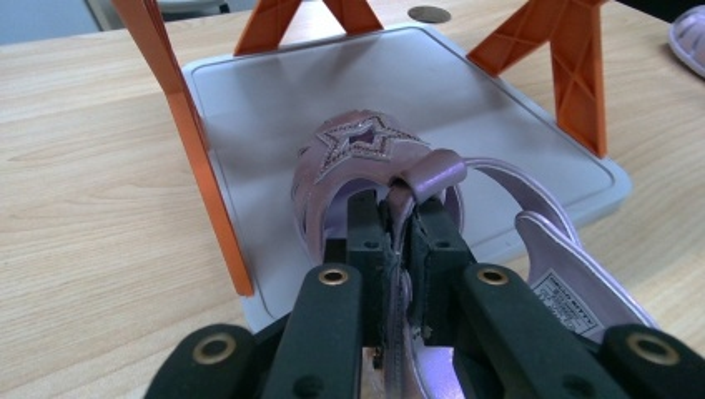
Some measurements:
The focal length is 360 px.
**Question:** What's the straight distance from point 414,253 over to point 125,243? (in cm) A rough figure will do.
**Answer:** Looks like 18 cm.

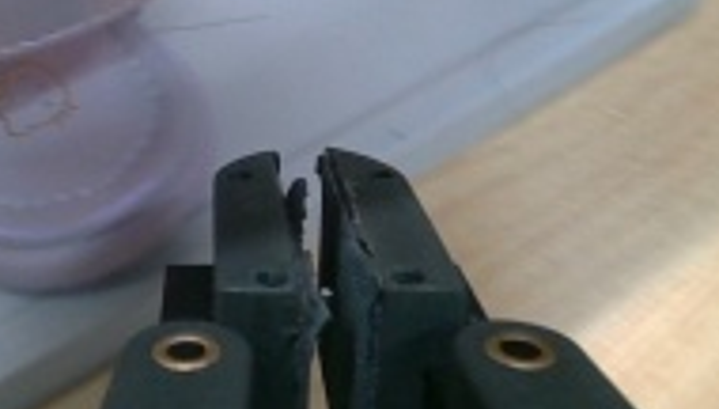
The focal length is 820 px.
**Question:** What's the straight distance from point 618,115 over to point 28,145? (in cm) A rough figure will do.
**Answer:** Looks like 12 cm.

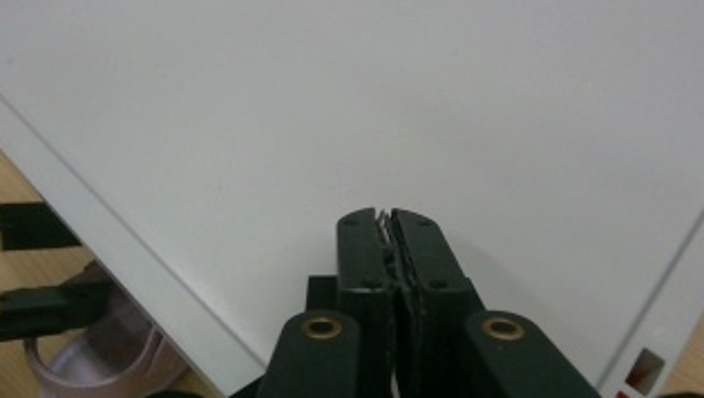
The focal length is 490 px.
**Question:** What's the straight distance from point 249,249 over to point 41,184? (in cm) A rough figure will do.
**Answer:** Looks like 6 cm.

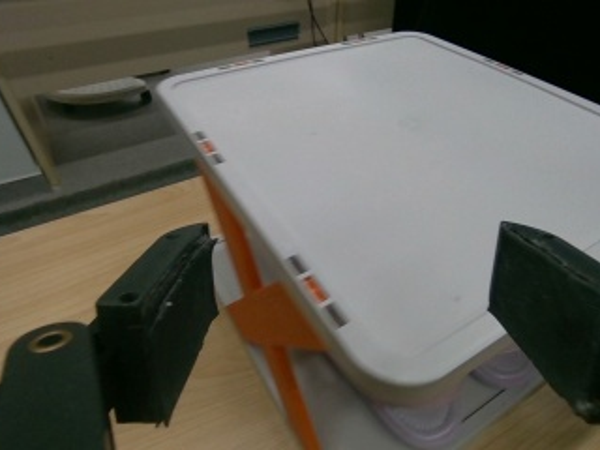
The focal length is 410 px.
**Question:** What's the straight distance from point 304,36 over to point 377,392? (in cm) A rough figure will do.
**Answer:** Looks like 163 cm.

